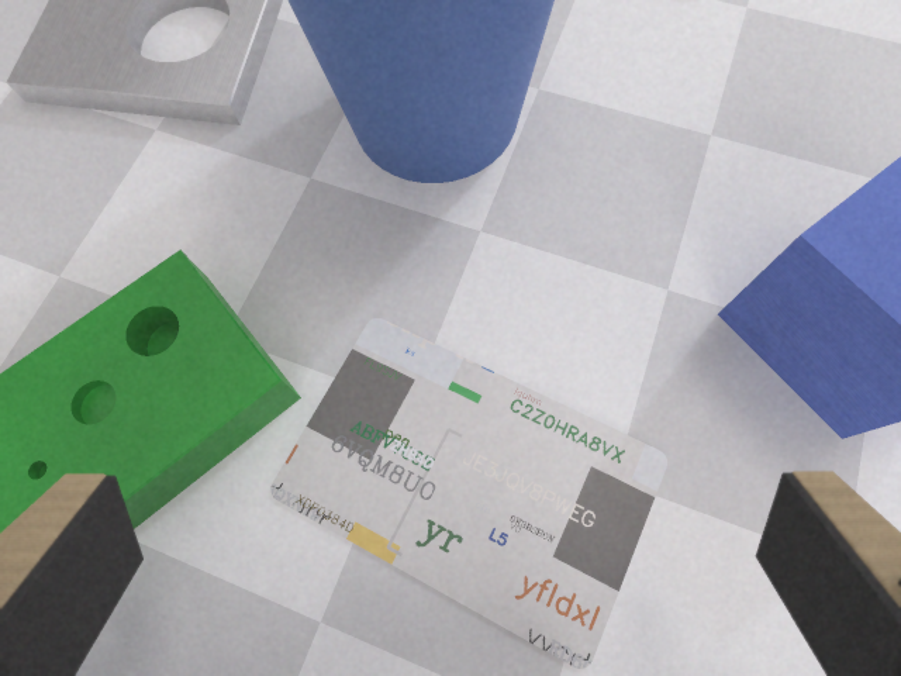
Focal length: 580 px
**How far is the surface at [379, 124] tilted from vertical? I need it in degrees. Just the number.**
8

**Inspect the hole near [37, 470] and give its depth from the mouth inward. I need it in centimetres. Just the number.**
0.4

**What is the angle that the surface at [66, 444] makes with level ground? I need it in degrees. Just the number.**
0

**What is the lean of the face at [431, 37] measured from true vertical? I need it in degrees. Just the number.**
7

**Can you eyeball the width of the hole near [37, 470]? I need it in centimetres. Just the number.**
0.4

